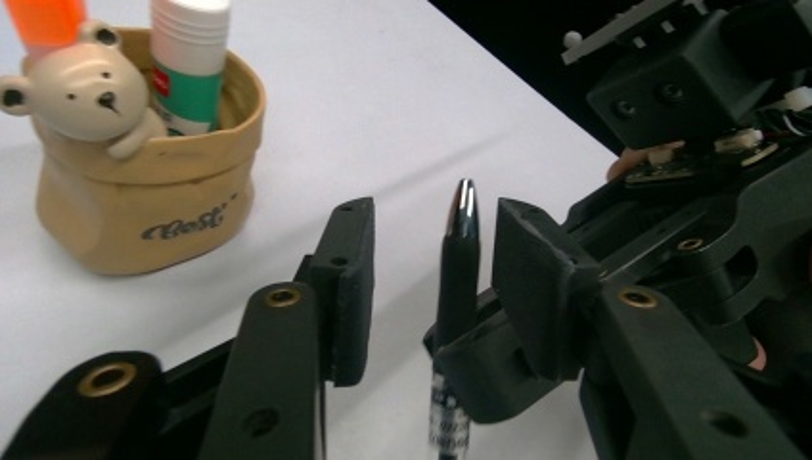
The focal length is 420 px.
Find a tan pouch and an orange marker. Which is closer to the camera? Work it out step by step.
Tan pouch: pixel (142, 211), depth ≈ 15.3 cm
Orange marker: pixel (54, 25), depth ≈ 12.2 cm
Depths: 12.2 < 15.3
Answer: orange marker
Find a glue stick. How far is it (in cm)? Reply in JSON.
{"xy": [190, 22], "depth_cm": 14.2}
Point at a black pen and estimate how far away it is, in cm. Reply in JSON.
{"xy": [449, 422], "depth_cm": 11.8}
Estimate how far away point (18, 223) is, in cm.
17.8
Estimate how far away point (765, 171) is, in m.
0.11
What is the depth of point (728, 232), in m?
0.10
